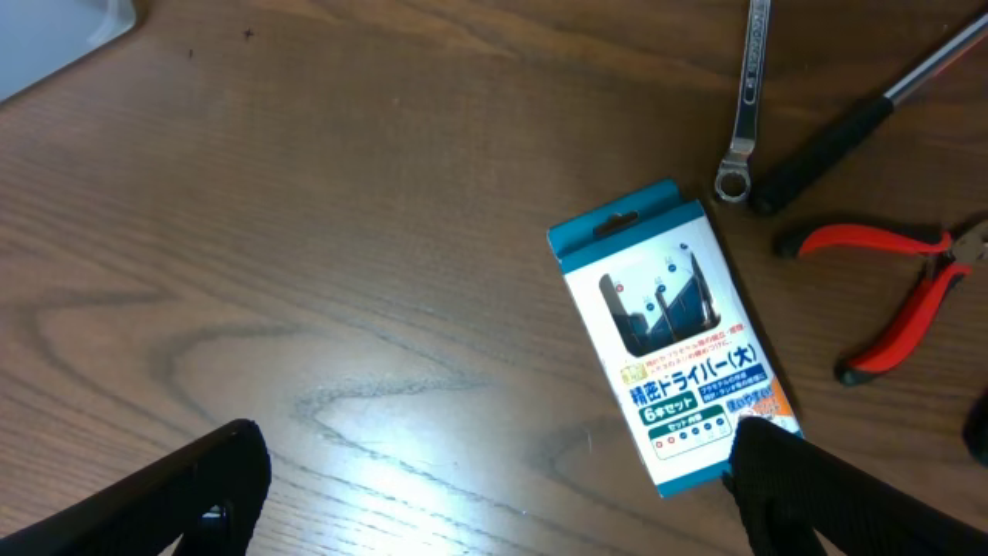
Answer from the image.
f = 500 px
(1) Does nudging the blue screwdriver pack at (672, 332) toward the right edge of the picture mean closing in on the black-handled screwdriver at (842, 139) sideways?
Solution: yes
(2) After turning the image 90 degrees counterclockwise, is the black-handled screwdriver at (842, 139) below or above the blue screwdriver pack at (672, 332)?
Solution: above
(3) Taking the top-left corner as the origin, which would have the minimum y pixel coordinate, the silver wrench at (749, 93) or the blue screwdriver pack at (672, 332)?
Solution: the silver wrench
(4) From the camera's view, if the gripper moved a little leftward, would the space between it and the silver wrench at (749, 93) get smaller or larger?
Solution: larger
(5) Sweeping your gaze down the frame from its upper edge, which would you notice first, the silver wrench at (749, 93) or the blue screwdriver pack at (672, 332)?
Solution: the silver wrench
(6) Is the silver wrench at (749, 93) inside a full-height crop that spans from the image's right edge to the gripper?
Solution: yes
